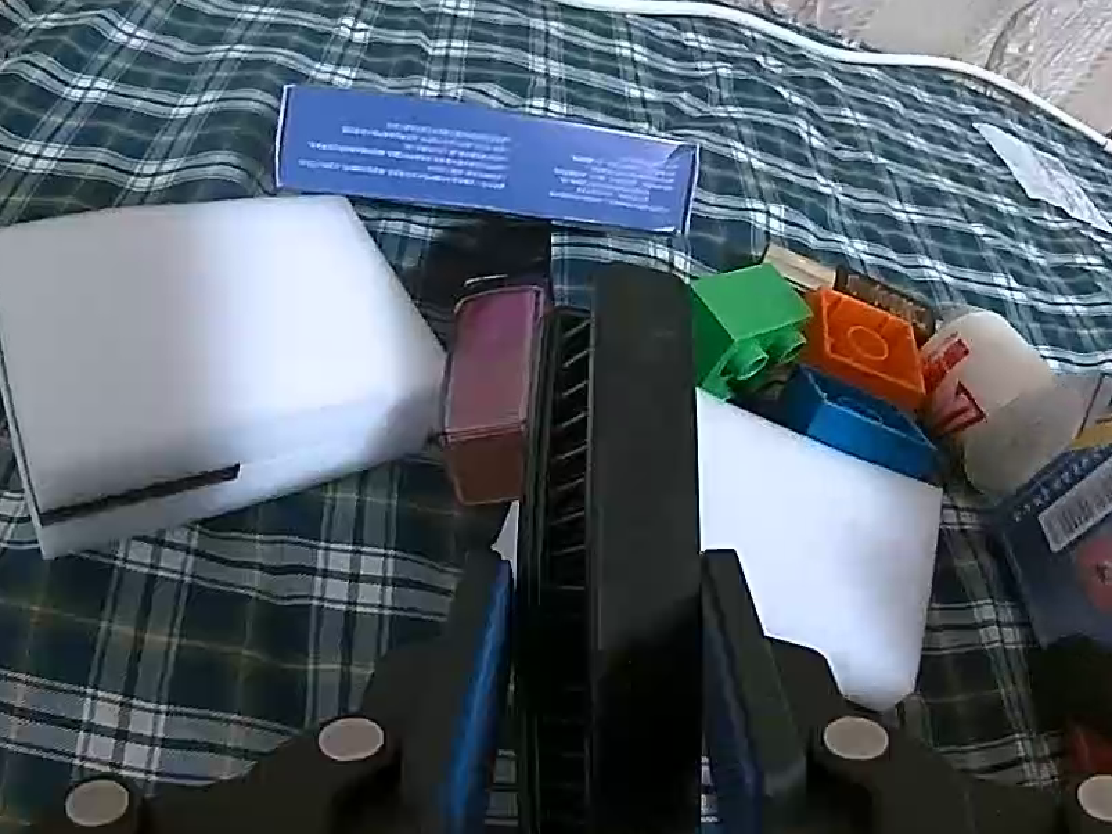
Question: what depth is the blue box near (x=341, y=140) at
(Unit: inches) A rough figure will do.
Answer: 7in

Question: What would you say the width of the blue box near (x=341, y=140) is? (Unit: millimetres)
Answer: 24mm

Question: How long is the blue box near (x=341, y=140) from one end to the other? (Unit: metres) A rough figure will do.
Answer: 0.10m

